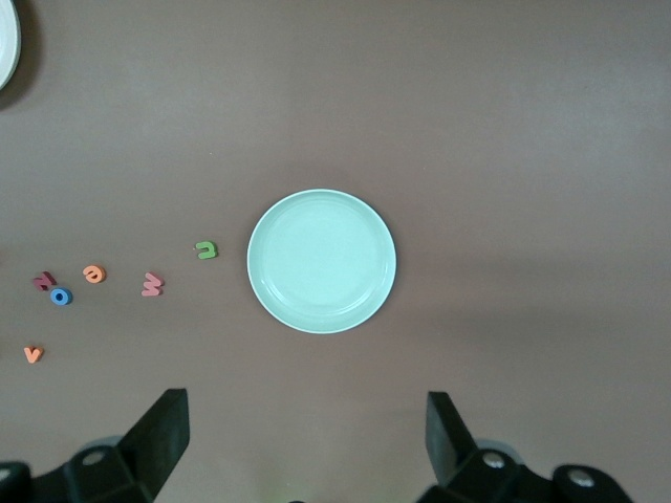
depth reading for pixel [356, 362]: 0.597 meters
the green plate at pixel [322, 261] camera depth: 0.560 meters
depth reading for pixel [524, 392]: 0.600 meters
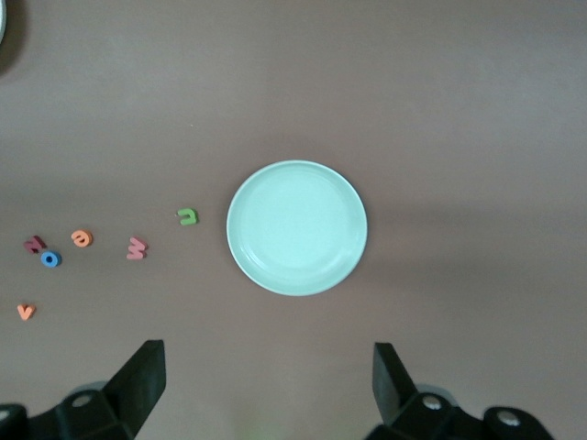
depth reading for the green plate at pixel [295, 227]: 0.521 meters
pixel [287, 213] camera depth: 0.516 meters
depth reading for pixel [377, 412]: 0.606 meters
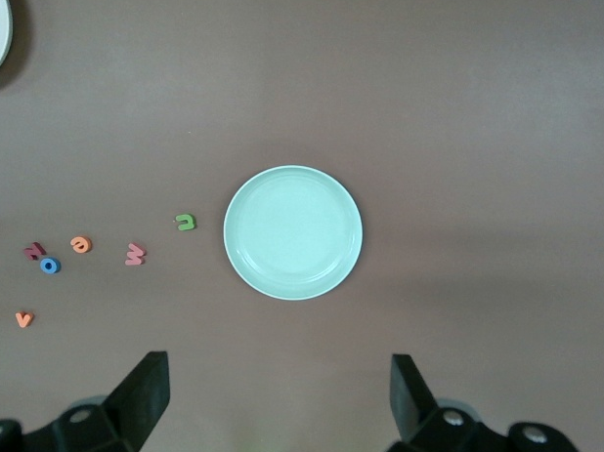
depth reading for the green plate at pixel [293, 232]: 0.560 meters
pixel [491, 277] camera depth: 0.568 meters
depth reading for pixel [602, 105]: 0.509 meters
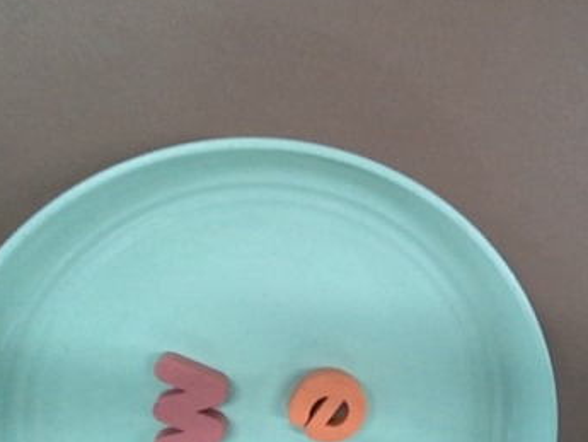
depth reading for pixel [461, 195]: 0.228 meters
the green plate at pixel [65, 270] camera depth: 0.216 meters
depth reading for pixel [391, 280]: 0.223 meters
